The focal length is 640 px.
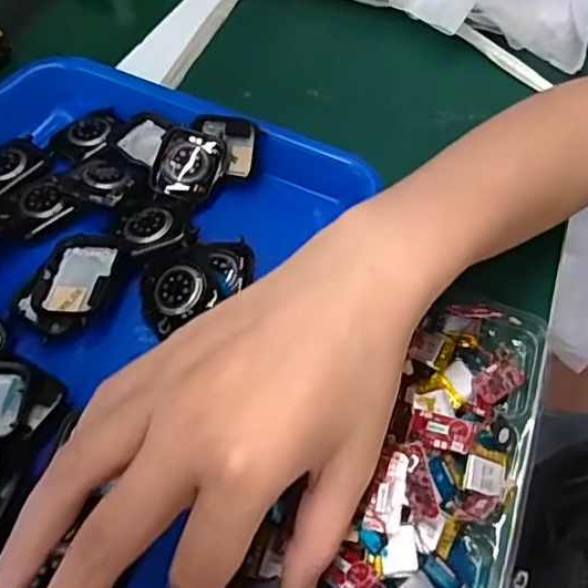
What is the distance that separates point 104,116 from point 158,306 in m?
0.148

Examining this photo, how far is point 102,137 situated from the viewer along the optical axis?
0.390 m

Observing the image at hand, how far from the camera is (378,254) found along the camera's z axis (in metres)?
0.243

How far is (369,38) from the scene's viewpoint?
0.460 meters

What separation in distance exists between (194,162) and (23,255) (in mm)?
99

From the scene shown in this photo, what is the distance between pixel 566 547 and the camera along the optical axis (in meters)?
0.371

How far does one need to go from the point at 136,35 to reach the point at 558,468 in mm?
1097

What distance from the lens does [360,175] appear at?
34.9 cm

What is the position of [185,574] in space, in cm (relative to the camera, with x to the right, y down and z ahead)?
(-3.0, 8.1, 21.9)

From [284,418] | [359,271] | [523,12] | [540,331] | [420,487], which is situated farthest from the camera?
[523,12]

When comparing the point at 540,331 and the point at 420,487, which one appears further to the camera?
the point at 540,331

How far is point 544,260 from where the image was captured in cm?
33.0

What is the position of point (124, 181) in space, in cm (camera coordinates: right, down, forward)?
(-9.3, -6.6, 36.5)

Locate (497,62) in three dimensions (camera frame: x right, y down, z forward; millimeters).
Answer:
(154, -175, 442)

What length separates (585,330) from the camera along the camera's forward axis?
0.825m

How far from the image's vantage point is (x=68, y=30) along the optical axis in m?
1.190

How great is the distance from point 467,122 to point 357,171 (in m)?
0.123

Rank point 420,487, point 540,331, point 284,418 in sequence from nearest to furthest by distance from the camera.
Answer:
1. point 284,418
2. point 420,487
3. point 540,331

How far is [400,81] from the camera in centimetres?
44.0

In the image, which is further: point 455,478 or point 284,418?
point 455,478

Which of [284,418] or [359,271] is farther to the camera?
[359,271]

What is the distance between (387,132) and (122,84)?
0.581 feet

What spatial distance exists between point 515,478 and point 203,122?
0.252 metres
